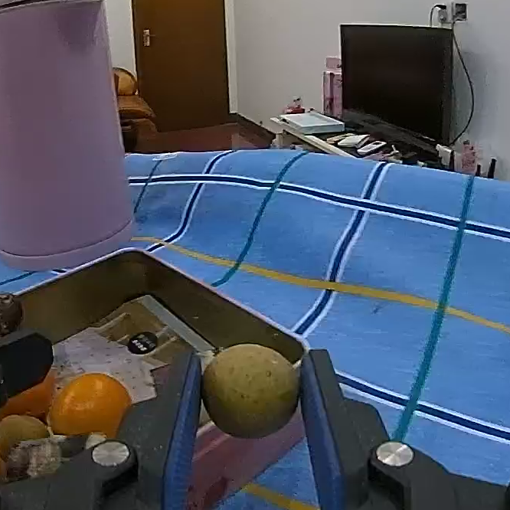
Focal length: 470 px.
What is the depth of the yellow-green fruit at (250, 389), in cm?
12.0
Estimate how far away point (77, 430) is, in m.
0.179
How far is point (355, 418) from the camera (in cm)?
9.2
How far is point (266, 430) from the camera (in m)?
0.112
